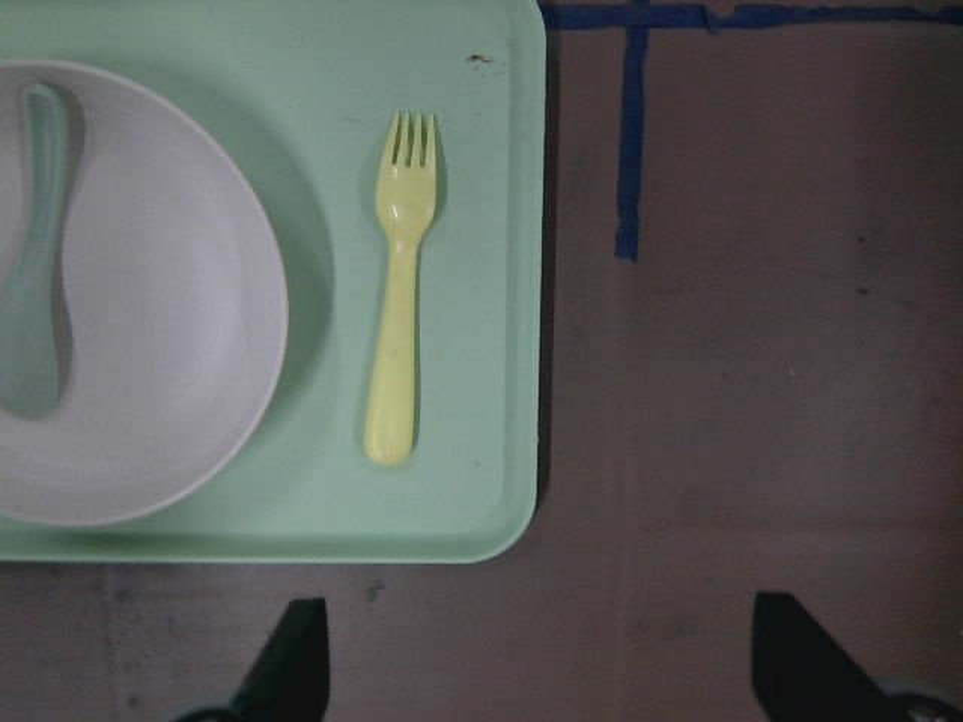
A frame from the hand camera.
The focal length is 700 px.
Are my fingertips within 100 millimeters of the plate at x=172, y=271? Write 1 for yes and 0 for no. 0
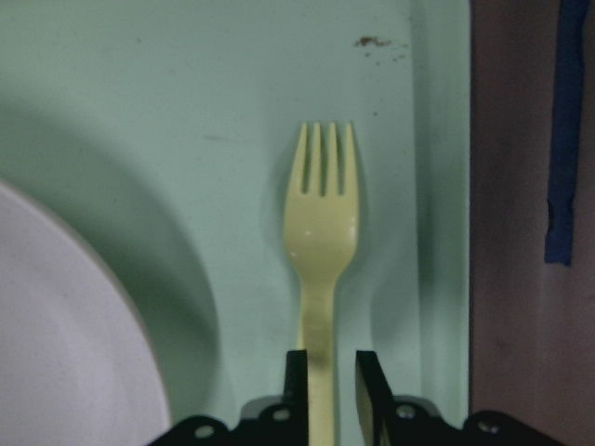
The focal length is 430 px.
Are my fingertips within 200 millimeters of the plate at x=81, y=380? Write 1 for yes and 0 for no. 1
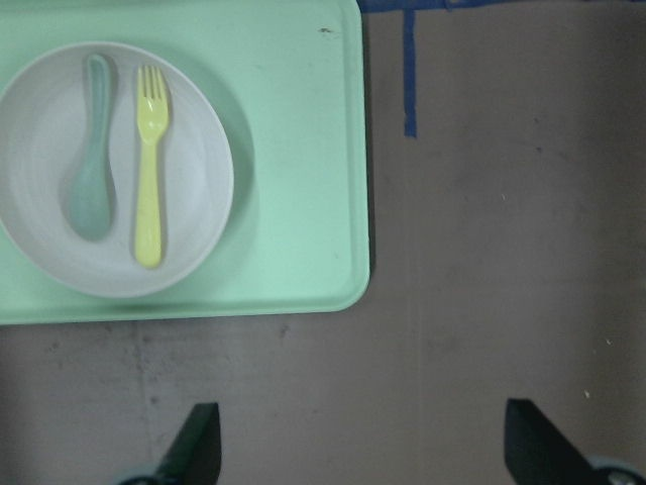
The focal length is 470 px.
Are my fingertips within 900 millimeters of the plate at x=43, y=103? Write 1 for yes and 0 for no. 1
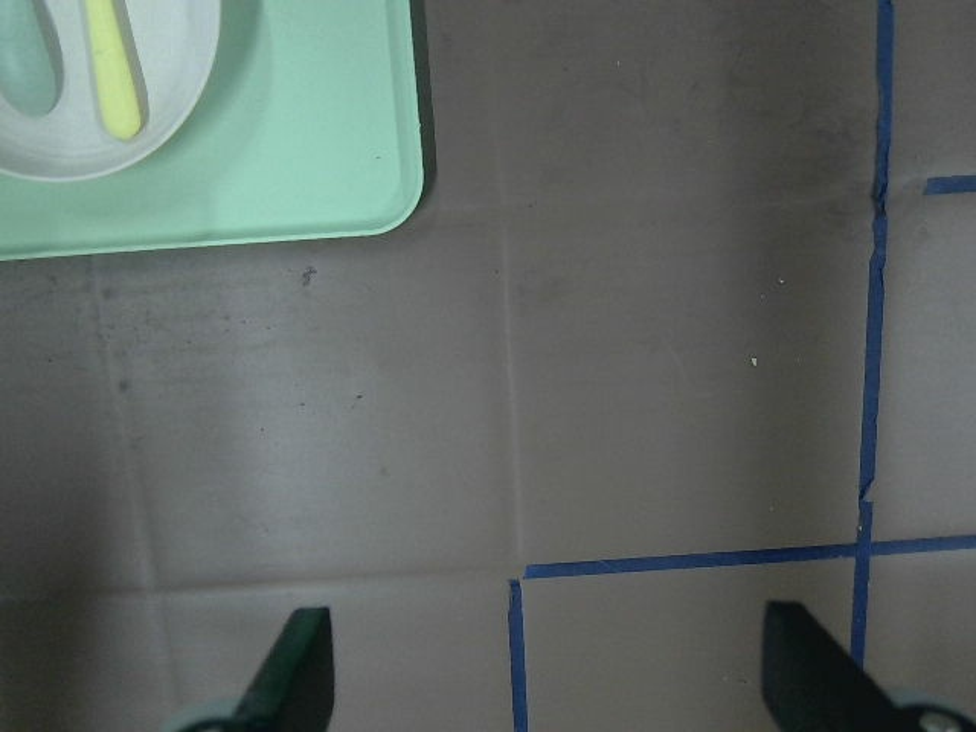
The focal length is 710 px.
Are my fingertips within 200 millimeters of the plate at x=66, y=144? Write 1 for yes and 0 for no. 0
